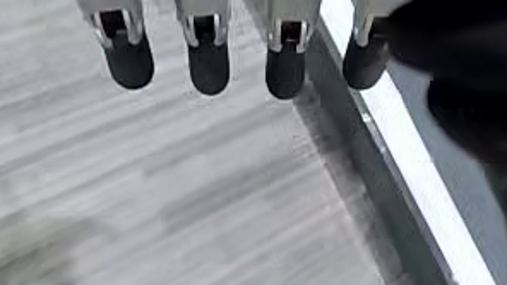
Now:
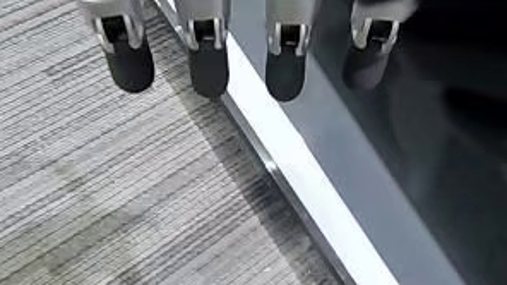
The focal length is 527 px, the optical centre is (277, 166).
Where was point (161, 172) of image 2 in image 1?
[244, 107]
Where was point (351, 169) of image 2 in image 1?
[427, 114]
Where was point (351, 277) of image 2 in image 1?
[419, 208]
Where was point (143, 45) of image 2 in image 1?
on the gripper
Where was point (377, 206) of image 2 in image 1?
[446, 150]
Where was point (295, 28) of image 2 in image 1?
on the gripper
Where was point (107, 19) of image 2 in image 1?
on the gripper
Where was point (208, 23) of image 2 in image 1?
on the gripper
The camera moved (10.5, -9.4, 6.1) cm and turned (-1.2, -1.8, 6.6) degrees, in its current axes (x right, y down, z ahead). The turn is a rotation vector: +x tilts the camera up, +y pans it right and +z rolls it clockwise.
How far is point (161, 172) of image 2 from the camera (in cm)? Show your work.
Match in image 1: (244, 107)
Lens distortion: small
Corrected for the turn = (244, 107) rotated by (1.2, 1.8, -6.6) degrees = (253, 99)
Shift in x = 253 - 161 = 92 px
Pixels from centre = 253 - 277 = -24 px
Depth = (focal length × move right - pixels from centre × move ahead) / shift = (527 × 10.5 - (-24) × 6.1) / 92 = (5533.5 - (-146.4)) / 92 = 5679.9 / 92 = 61.7 cm
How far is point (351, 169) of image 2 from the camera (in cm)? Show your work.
Match in image 1: (427, 114)
Lens distortion: small
Corrected for the turn = (427, 114) rotated by (1.2, 1.8, -6.6) degrees = (438, 84)
Shift in x = 438 - 351 = 87 px
Pixels from centre = 438 - 277 = 161 px
Depth = (focal length × move right - pixels from centre × move ahead) / shift = (527 × 10.5 - 161 × 6.1) / 87 = (5533.5 - 982.1) / 87 = 4551.4 / 87 = 52.3 cm
